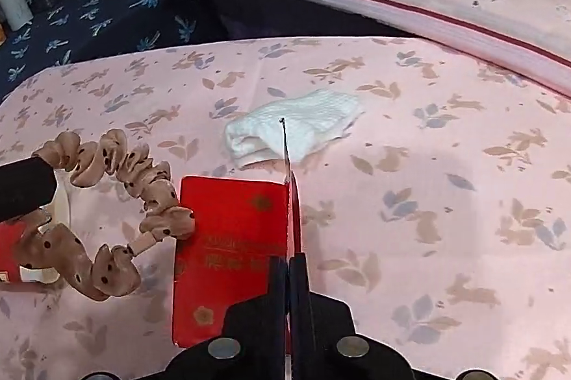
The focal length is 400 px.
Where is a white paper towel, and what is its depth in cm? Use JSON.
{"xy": [316, 118], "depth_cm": 27.1}
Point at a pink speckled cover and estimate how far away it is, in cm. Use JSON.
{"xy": [468, 224], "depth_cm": 21.9}
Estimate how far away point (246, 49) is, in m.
0.38
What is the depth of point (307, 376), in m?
0.07
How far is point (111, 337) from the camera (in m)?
0.21
